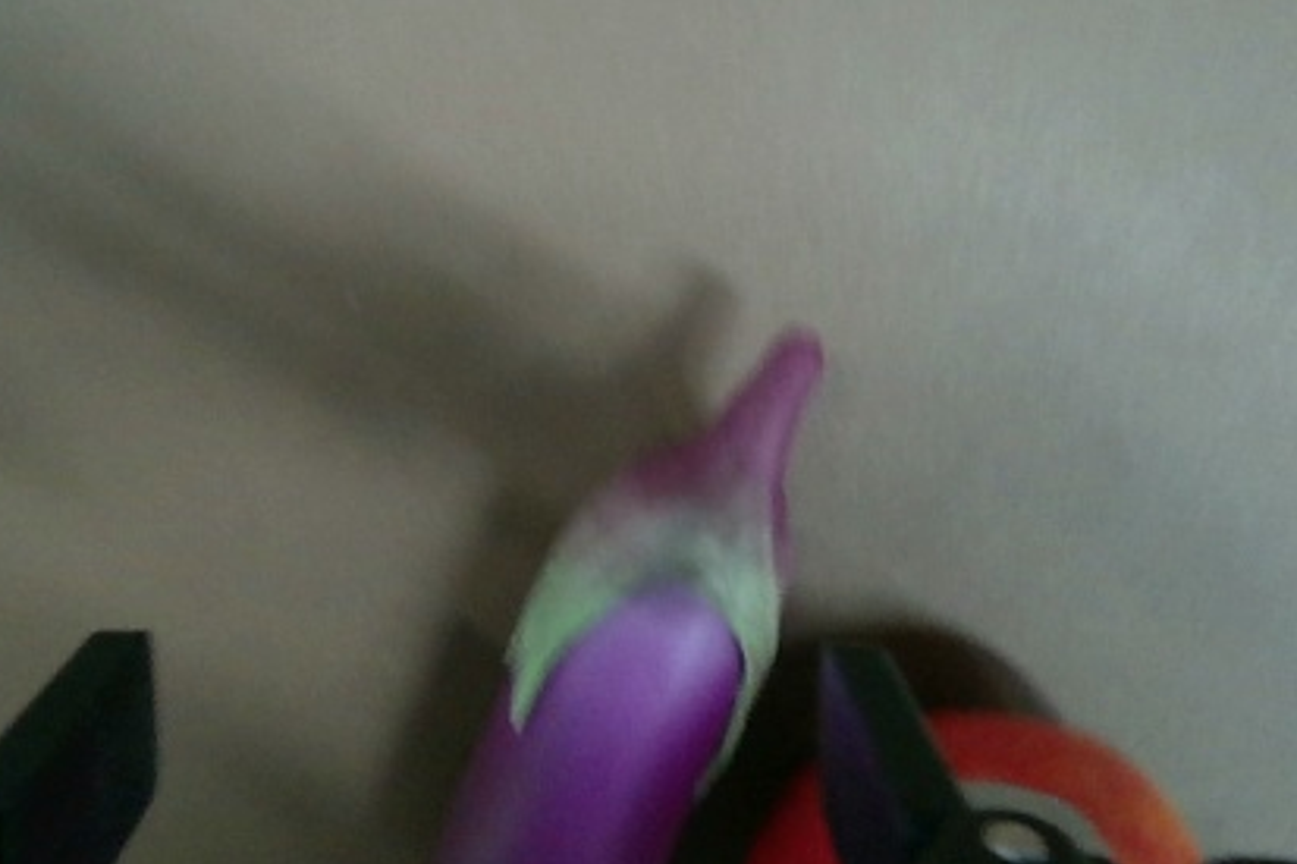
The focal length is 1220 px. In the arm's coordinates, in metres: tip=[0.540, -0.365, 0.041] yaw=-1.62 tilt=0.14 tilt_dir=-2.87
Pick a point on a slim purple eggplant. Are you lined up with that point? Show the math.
Slim purple eggplant: at (651, 620)
Going straight down, the gripper lands at: (493, 562)
Error right in the image: about 0.022 m
Error up in the image: about 0.012 m, after correcting for the viewing angle (in raw pixels, the point is below the landing spot)
Image right, in the arm's axes = (cos(yaw), sin(yaw)) = (cos(-1.62), sin(-1.62)) = (-0.049, -0.999)
Image up, in the arm's axes = (-sin(yaw), cos(yaw)) = (0.999, -0.049)
Move = error right * image right + error up * image up = 0.022 * (-0.049, -0.999) + 0.012 * (0.999, -0.049) = (0.011, -0.023) m
Goal = tip + move = (0.540, -0.365) + (0.011, -0.023) = (0.551, -0.388) m
Length of the move = sqrt(0.011^2 + (-0.023)^2) = 0.025 m
Lined up (within 0.02 m)? 0.025 >= 0.02, so no
